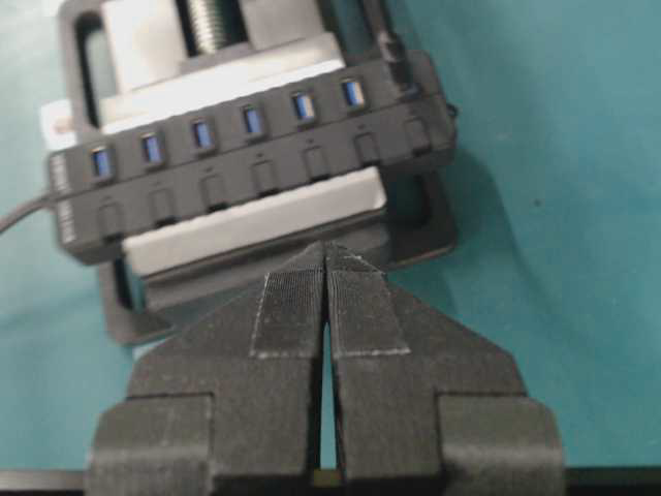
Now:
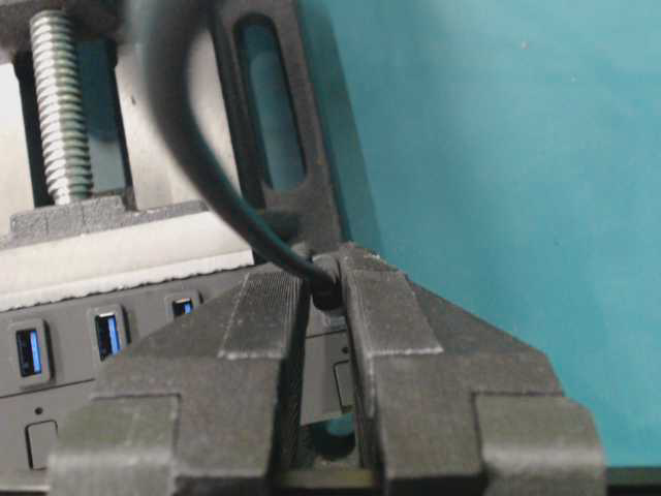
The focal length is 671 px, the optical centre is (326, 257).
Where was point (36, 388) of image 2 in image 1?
[204, 155]
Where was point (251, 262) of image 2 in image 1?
[341, 67]
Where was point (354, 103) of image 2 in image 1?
out of view
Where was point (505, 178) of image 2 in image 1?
[523, 30]
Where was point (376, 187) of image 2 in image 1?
[425, 49]
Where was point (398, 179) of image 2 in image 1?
[440, 41]
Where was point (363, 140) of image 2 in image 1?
[411, 18]
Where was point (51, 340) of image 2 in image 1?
[211, 126]
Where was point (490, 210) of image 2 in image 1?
[513, 54]
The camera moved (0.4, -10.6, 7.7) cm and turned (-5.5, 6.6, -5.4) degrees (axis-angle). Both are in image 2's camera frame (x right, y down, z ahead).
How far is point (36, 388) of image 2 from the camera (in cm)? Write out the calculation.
In image 1: (204, 155)
Lens distortion: small
Corrected for the turn = (204, 155) rotated by (5.5, -6.6, 5.4) degrees = (133, 69)
Disparity in y = 69 − 388 = -319 px
Pixels from centre = 69 − 257 = -188 px
Depth = (focal length × move down − pixels from centre × move ahead) ÷ disparity = (671 × (-10.6) − (-188) × 7.7) ÷ (-319) = (-7112.6 − (-1447.6)) ÷ (-319) = -5665 ÷ (-319) = 17.8 cm
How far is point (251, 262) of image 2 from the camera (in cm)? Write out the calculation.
In image 1: (341, 67)
Lens distortion: small
Corrected for the turn = (341, 67) rotated by (5.5, -6.6, 5.4) degrees = (284, -7)
Disparity in y = -7 − 262 = -269 px
Pixels from centre = -7 − 257 = -264 px
Depth = (focal length × move down − pixels from centre × move ahead) ÷ disparity = (671 × (-10.6) − (-264) × 7.7) ÷ (-269) = (-7112.6 − (-2032.8)) ÷ (-269) = -5079.8 ÷ (-269) = 18.9 cm
